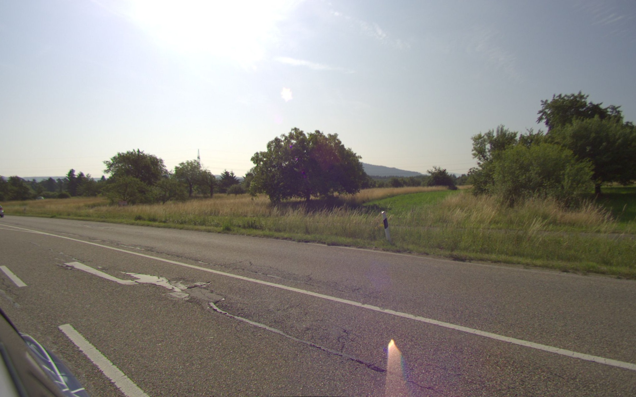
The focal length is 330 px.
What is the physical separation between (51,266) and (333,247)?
22.7 feet

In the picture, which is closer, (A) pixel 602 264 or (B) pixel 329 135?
(A) pixel 602 264

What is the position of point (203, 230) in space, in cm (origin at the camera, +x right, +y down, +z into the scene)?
(-482, 142, 1458)

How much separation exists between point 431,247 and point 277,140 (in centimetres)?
2414

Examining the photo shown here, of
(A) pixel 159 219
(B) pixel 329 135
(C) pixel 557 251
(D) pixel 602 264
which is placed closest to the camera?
(D) pixel 602 264

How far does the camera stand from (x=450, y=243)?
9.67 metres

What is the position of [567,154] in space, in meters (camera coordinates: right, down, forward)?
(14.81, -2.46, 19.27)

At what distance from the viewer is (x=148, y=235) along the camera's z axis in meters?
14.1

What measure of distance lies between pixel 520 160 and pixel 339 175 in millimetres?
14154

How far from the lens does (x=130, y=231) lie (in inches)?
631

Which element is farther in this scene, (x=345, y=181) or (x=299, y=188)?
(x=299, y=188)

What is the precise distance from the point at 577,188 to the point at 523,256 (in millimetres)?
9865

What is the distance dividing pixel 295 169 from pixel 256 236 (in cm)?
1930

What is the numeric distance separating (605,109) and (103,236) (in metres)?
44.3

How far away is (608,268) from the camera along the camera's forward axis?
590 centimetres

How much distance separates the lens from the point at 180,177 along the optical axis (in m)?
69.0

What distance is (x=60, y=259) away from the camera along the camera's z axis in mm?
8786

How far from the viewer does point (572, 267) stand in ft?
20.1

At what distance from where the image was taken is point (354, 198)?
114 ft

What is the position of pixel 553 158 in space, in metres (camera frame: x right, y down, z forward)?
(12.74, -2.02, 17.55)

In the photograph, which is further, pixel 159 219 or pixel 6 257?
pixel 159 219

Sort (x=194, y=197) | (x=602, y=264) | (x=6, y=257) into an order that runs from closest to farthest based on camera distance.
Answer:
(x=602, y=264)
(x=6, y=257)
(x=194, y=197)

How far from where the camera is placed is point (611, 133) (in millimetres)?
23884
